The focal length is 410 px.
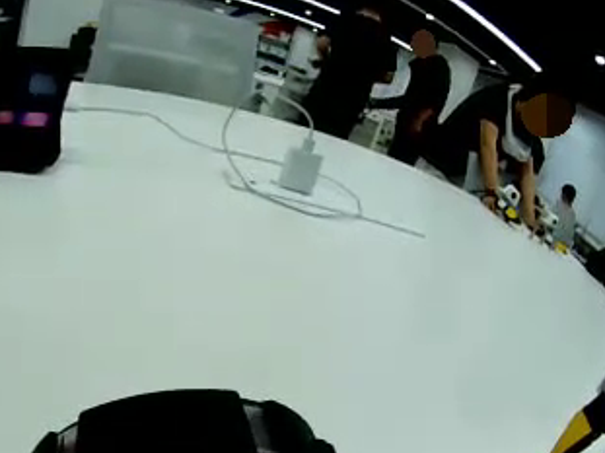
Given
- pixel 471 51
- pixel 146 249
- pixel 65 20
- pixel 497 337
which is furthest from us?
pixel 471 51

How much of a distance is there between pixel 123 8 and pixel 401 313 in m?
0.999

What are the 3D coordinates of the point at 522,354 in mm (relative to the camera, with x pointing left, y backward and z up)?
(-244, -384, -117)

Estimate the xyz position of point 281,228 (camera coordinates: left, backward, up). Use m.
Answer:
(0.021, -0.403, -0.002)

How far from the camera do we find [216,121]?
793mm

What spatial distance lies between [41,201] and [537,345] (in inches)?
21.60

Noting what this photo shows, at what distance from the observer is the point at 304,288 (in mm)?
315

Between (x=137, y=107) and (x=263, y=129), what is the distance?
0.901 feet

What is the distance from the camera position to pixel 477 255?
25.58 inches

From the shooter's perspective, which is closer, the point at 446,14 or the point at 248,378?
the point at 248,378

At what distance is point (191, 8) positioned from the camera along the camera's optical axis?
0.996 meters

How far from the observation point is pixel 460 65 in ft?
19.312

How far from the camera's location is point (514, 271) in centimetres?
69.1

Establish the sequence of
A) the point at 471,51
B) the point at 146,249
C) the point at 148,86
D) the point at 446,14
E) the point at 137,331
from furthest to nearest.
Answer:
1. the point at 471,51
2. the point at 446,14
3. the point at 148,86
4. the point at 146,249
5. the point at 137,331

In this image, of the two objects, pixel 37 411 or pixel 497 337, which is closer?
pixel 37 411

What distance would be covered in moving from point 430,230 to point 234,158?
32.2 centimetres

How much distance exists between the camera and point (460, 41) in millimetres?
5365

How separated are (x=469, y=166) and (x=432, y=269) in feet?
3.828

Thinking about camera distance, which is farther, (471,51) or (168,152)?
(471,51)

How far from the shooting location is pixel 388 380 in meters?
0.252

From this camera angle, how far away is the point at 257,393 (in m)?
0.198

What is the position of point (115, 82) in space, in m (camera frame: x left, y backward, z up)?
(0.449, -0.947, 0.394)

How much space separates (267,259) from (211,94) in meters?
0.878
